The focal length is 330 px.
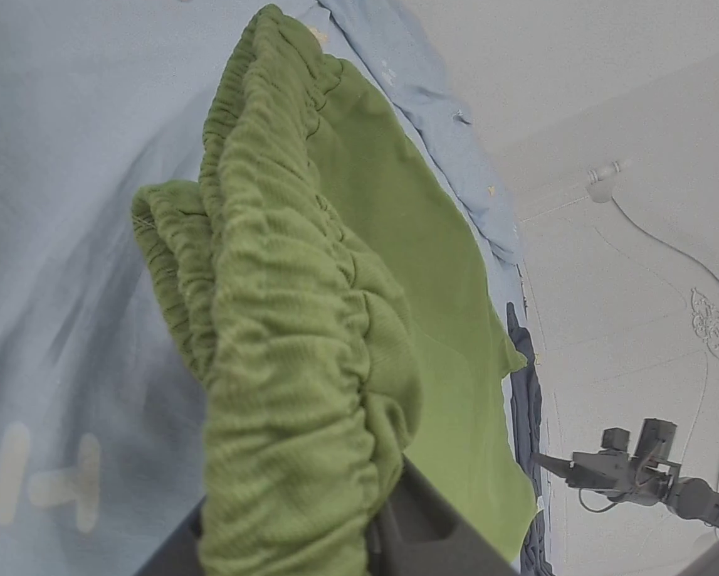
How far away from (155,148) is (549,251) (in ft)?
4.24

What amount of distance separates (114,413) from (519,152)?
6.158 feet

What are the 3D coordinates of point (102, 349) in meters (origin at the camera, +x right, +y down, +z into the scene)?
(-0.074, 0.020, 0.078)

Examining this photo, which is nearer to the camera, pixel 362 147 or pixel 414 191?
pixel 362 147

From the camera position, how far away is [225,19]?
0.532 ft

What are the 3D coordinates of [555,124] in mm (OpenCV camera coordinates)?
(1073, -838, 1480)

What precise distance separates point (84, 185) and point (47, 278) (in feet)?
0.11

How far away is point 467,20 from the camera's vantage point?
111.1 cm

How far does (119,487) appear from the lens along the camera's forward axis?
0.07m

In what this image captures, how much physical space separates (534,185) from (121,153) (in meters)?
1.62

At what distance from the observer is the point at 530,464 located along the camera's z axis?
1.768 ft

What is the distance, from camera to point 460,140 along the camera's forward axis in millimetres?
587

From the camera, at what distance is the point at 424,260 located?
0.18 metres

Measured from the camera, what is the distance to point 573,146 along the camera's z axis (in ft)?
4.37

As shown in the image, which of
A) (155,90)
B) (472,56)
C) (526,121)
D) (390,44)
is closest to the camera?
(155,90)

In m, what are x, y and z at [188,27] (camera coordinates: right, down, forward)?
(-0.094, -0.146, 0.133)

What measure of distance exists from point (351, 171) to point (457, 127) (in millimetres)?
565

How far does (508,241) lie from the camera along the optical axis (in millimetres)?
780

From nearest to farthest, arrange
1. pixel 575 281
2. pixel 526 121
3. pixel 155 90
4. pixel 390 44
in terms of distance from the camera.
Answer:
pixel 155 90 → pixel 390 44 → pixel 575 281 → pixel 526 121

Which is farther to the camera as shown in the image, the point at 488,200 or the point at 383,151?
the point at 488,200

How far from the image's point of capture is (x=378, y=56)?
1.331 feet

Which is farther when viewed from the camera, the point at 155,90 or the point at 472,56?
the point at 472,56

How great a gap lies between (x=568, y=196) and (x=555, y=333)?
1.879ft
